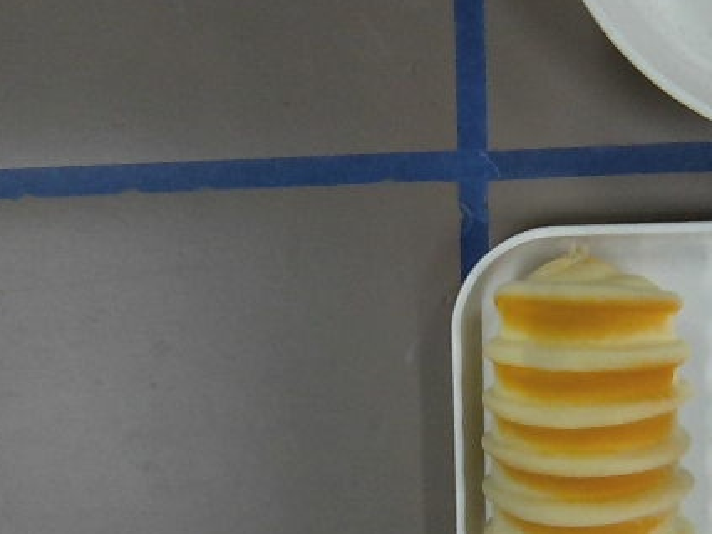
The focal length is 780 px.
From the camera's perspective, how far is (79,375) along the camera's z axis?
284 mm

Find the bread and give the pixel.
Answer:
(588, 474)

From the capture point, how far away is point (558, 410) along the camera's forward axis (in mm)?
229

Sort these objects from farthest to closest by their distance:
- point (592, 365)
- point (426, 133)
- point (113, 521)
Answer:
point (113, 521)
point (426, 133)
point (592, 365)

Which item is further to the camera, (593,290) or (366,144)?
(366,144)

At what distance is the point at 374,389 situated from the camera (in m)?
0.276

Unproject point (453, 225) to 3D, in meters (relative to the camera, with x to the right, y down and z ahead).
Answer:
(0.033, -0.014, 0.263)

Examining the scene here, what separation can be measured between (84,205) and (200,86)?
57 millimetres

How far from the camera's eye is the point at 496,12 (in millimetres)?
250

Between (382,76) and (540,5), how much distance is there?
0.182 ft

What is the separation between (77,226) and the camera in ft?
0.901

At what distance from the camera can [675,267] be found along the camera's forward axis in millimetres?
255

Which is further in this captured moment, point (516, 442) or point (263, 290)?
point (263, 290)

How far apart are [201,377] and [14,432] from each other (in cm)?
7.2

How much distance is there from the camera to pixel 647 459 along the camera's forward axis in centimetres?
22.9

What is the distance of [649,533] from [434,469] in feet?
0.254

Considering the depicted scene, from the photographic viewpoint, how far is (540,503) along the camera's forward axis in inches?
9.32

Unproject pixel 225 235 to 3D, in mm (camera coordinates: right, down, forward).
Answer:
(-44, -11, 271)
